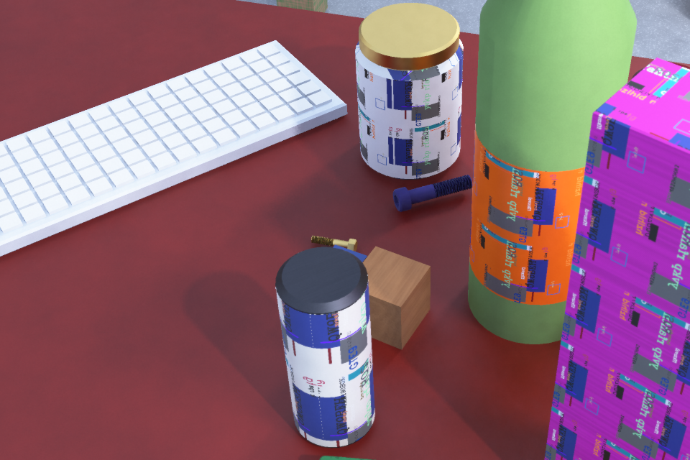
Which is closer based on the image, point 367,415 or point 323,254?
point 323,254

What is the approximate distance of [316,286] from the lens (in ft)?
1.89

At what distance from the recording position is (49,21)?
1.06 metres

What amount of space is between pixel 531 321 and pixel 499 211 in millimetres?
95

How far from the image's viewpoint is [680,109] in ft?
1.38

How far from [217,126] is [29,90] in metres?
0.21

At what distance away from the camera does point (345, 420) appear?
63.3 centimetres

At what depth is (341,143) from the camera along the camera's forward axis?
2.909 feet

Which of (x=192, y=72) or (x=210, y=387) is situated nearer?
(x=210, y=387)

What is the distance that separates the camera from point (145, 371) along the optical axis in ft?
2.33

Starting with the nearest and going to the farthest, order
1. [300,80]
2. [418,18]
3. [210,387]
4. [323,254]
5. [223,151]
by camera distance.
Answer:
[323,254] < [210,387] < [418,18] < [223,151] < [300,80]

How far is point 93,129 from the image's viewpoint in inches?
35.08

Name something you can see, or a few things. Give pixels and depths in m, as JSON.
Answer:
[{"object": "bolt", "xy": [338, 242], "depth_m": 0.785}]

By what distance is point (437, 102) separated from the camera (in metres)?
0.79

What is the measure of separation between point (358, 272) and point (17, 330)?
0.981 feet

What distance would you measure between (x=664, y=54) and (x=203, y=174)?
1.78m

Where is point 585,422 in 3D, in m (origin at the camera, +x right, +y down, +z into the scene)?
(0.128, 0.103, 0.546)

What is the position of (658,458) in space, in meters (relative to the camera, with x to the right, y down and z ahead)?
(0.159, 0.116, 0.520)
